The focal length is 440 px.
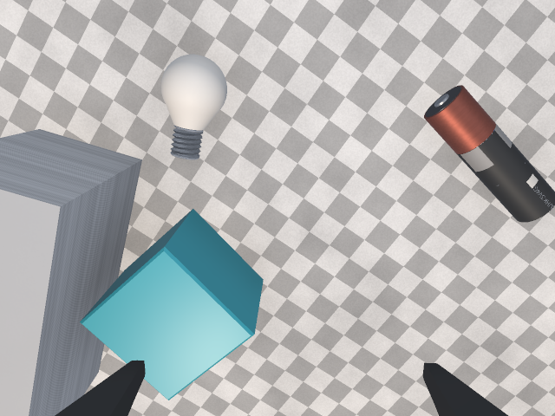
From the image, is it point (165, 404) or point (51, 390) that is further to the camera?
point (165, 404)

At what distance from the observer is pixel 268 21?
0.201 metres

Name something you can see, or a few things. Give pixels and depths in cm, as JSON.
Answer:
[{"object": "bulb", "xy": [192, 100], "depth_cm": 18.5}, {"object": "block", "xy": [56, 263], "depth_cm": 15.6}, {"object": "cube", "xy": [179, 306], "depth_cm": 18.5}, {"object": "battery", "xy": [491, 154], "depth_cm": 19.4}]

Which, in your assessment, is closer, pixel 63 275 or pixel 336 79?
pixel 63 275

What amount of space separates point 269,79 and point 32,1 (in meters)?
0.115

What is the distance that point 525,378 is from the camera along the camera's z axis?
252mm

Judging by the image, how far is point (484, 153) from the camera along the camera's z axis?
7.65 inches

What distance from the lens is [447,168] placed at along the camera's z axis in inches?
8.56

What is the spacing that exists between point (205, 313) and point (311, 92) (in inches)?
4.45

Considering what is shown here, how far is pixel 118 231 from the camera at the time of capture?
0.219 m

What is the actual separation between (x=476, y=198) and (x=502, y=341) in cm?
8.7

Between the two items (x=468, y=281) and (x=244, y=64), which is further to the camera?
(x=468, y=281)

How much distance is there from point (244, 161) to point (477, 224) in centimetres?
12.4

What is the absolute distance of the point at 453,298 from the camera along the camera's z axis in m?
0.239

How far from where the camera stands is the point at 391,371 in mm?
254

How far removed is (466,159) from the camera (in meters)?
0.201

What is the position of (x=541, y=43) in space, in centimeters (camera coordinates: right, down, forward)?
(12.0, -7.5, 19.9)

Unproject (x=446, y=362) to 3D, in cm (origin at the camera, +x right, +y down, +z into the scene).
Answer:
(9.7, 8.9, 25.1)
